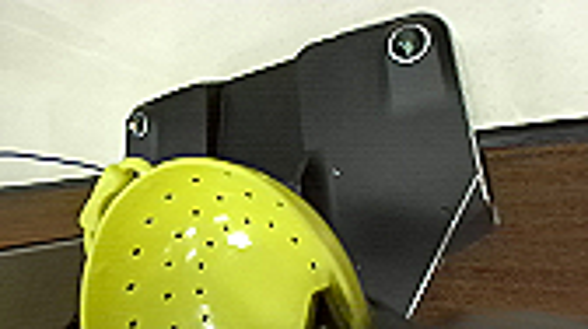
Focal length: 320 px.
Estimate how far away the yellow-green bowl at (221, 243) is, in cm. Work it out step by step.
Actual span ≈ 11.0 cm
Edge pixels: (85, 243), (337, 243)
Span in pixels = 337 − 85 = 252 px
Distance = focal length × actual span / span in pixels = 320 × 11.0 / 252 = 14.0 cm
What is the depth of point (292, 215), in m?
0.14
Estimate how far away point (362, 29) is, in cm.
46.5
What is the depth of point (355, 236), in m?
0.42
